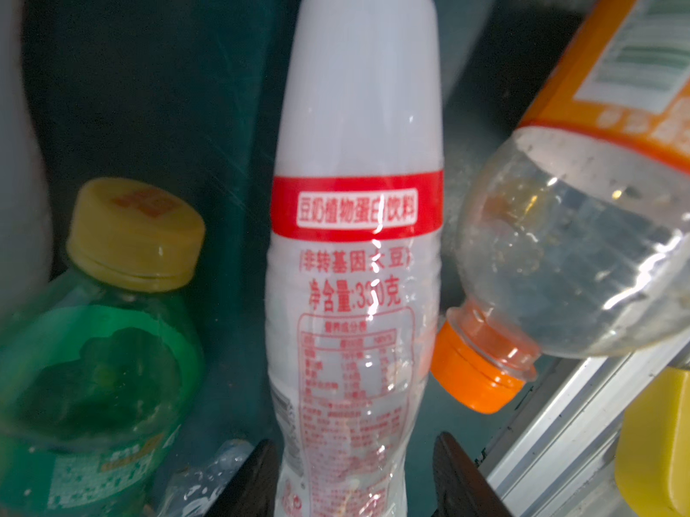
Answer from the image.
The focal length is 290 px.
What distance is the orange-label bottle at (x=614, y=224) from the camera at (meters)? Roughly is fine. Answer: 0.06 m.
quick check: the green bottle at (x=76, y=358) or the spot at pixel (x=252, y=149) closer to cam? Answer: The green bottle at (x=76, y=358).
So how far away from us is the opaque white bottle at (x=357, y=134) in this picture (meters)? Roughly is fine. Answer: 0.07 m.
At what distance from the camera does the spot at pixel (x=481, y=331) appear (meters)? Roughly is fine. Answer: 0.09 m.
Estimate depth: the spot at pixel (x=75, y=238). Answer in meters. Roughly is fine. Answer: 0.07 m.
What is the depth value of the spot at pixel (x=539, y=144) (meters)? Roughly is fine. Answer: 0.07 m.
